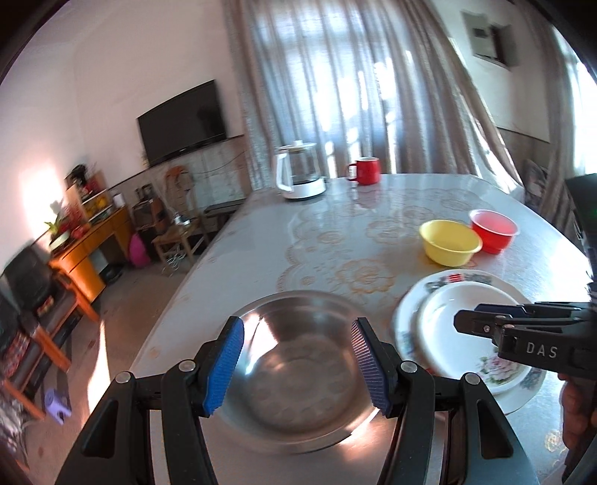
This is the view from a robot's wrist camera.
more remote of the point at (266, 354) and the point at (149, 149): The point at (149, 149)
Distance (the point at (298, 181), the point at (181, 313)): 49.9 cm
spatial distance the point at (149, 149) to the point at (230, 182): 101.6 cm
the point at (298, 181) camera range: 66.4 cm
the point at (181, 313) distance from viewpoint: 34.0 cm
spatial distance the point at (412, 278) to the point at (266, 354): 23.7 cm
depth at the point at (412, 278): 31.7 cm
foreground pick, the point at (230, 182) vs the point at (134, 347): The point at (134, 347)
